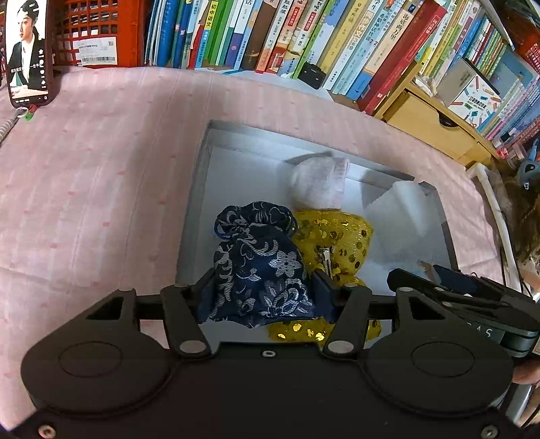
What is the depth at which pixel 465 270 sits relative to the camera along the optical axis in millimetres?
288

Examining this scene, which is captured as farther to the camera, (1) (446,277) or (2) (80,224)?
(1) (446,277)

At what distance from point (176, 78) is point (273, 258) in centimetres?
25.4

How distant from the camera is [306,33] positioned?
284 mm

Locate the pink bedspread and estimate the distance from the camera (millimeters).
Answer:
[101, 203], 174 millimeters

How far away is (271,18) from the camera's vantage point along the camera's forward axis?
0.845ft

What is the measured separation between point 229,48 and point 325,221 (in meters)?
0.27

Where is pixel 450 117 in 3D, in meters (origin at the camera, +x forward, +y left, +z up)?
(0.345, -0.330, 0.173)

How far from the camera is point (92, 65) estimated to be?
0.23m

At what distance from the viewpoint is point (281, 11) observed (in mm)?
249

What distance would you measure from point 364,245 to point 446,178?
12.65 inches

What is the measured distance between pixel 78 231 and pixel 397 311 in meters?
0.21

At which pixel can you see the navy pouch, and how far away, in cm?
(260, 263), 14.2 cm

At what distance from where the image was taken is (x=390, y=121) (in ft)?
1.19

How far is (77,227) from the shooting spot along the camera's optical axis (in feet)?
0.52

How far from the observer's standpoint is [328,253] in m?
0.18

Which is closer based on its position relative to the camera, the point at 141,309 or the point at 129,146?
the point at 141,309

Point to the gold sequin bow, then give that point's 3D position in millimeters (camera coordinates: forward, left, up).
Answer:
(338, 236), at (185, -53, -18)

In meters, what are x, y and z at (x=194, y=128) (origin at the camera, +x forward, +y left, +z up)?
(0.240, 0.075, 0.086)

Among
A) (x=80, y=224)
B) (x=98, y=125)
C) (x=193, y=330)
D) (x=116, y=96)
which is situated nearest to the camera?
(x=193, y=330)
